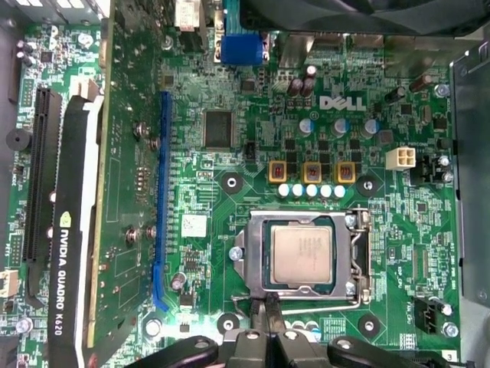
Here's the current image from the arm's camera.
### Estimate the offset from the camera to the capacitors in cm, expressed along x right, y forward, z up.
(3.4, 15.9, -0.2)

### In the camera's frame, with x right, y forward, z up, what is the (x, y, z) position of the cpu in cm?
(3.1, 15.9, -3.6)

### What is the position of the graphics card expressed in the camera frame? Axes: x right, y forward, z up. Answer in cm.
(-5.3, 9.2, -1.3)

